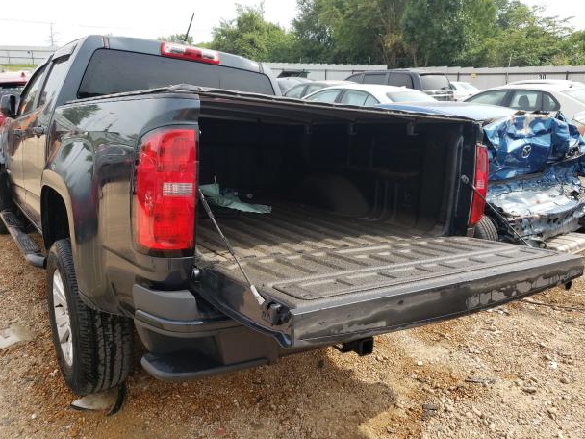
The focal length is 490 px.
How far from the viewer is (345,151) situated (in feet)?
12.8

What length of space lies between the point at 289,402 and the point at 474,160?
5.93 ft

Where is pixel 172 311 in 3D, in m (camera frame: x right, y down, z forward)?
(-0.46, 0.35, 1.88)

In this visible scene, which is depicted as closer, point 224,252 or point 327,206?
point 224,252

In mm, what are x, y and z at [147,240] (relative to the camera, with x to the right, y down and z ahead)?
(-580, 83, 1951)

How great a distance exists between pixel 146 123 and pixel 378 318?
117 cm

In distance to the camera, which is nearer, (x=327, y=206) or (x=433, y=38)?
(x=327, y=206)

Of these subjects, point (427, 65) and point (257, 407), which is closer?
point (257, 407)

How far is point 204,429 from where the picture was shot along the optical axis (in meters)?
2.52

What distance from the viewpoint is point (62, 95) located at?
3.19 m

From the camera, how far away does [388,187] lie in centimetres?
359

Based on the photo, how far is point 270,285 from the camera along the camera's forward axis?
76.7 inches

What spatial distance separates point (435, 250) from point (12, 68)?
44.2 m

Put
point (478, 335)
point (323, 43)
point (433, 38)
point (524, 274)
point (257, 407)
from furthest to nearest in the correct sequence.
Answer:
point (323, 43)
point (433, 38)
point (478, 335)
point (257, 407)
point (524, 274)

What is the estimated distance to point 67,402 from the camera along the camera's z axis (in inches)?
105

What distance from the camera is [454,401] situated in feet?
9.27

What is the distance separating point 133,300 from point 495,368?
7.86 feet

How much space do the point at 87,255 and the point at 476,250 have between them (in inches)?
78.2

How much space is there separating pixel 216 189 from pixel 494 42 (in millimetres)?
37557

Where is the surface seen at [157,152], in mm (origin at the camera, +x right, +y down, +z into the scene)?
(-529, -261, 1904)

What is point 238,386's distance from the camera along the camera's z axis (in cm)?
289

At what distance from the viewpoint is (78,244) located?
7.61 feet

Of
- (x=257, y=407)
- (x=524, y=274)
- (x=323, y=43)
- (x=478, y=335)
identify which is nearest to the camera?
(x=524, y=274)
